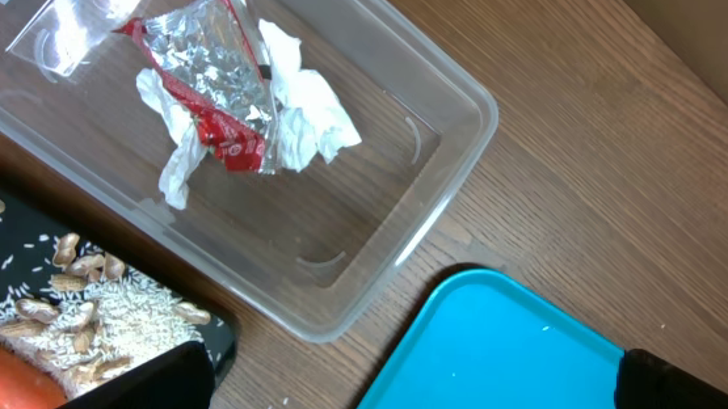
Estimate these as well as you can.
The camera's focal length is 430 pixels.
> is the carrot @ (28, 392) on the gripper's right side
No
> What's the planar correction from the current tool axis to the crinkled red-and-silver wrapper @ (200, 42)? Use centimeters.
13.9 centimeters left and 5.2 centimeters up
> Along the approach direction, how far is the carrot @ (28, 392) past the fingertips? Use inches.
5.2 inches
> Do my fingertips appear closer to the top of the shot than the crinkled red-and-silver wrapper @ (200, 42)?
No
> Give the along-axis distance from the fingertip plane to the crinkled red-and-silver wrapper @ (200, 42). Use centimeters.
22.1 centimeters
